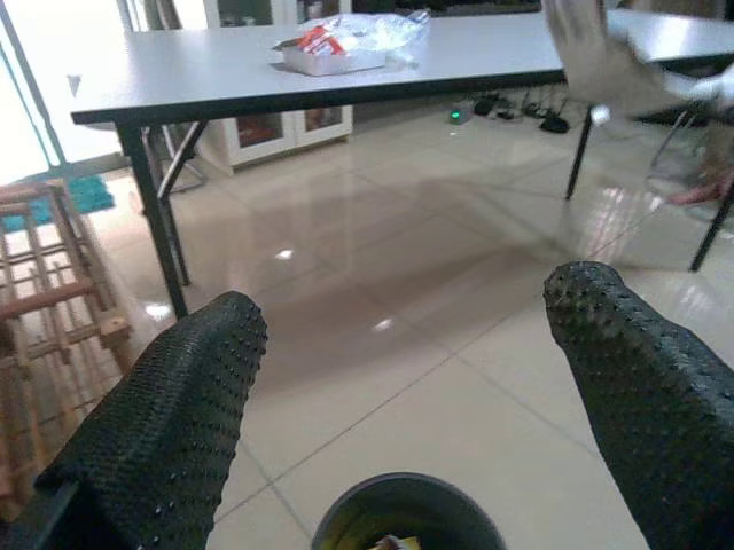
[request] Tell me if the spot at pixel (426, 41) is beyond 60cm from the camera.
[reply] yes
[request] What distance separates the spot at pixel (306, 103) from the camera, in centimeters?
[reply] That's 68.8cm.
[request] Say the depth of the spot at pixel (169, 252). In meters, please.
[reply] I'd estimate 0.764m.
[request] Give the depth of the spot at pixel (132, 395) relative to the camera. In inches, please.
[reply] About 2.5in from the camera.
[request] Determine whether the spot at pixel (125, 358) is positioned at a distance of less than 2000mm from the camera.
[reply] yes
